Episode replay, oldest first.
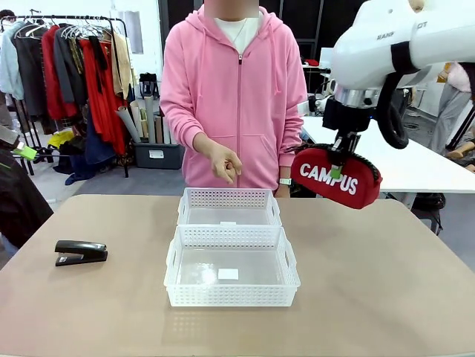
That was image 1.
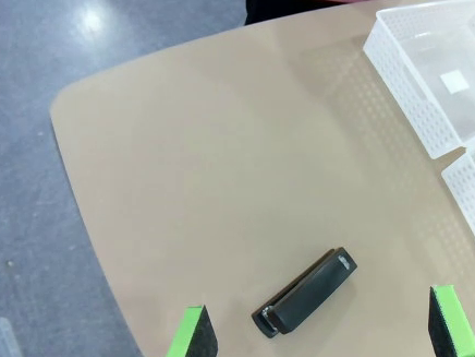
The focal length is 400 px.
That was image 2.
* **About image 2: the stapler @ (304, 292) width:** 3.5cm.
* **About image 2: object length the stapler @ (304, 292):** 12.1cm.
